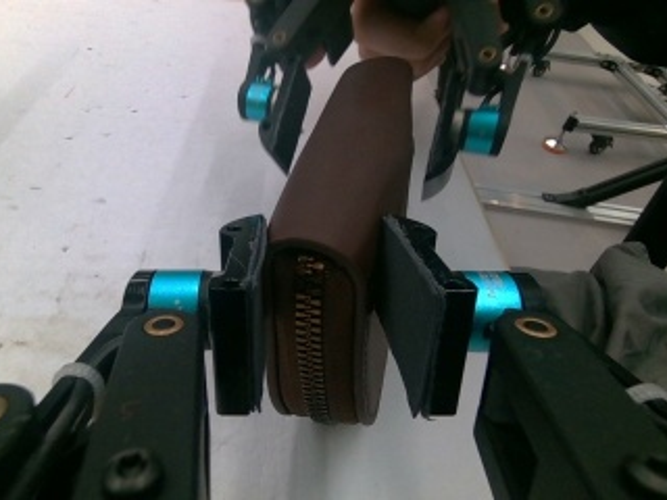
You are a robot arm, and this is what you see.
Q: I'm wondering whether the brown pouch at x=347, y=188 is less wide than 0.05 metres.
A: Yes.
